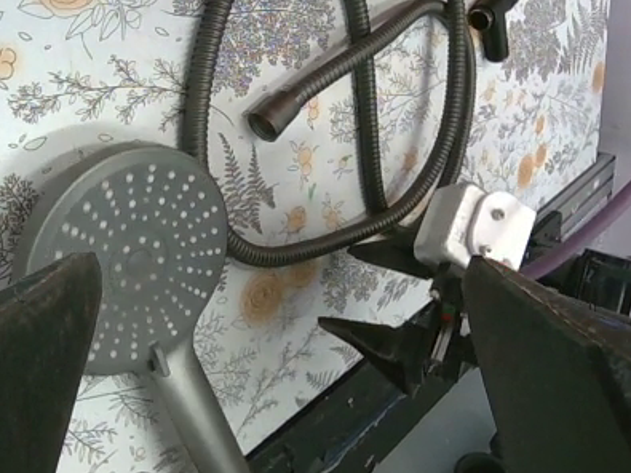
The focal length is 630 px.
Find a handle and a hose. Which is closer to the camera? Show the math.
Handle: pixel (184, 389), depth ≈ 34.3 cm
Hose: pixel (384, 213), depth ≈ 48.0 cm
Compare the depths: 34.3 < 48.0
Closer: handle
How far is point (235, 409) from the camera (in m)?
0.426
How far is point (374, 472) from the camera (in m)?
0.592
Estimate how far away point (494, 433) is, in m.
0.802
